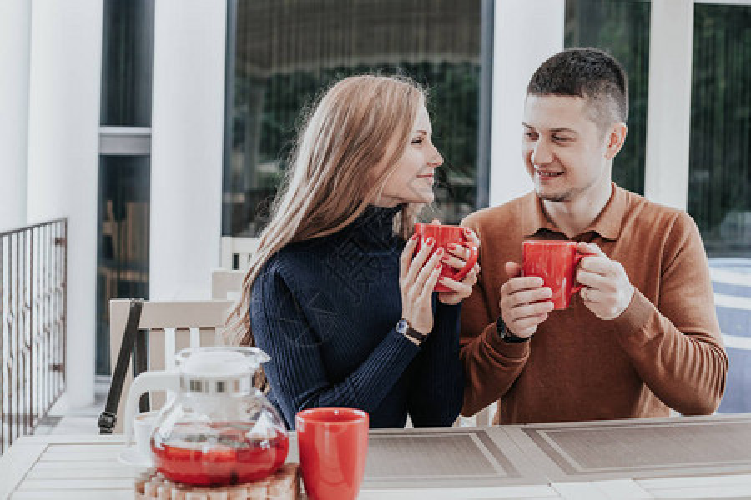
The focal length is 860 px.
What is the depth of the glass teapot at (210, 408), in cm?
94.8
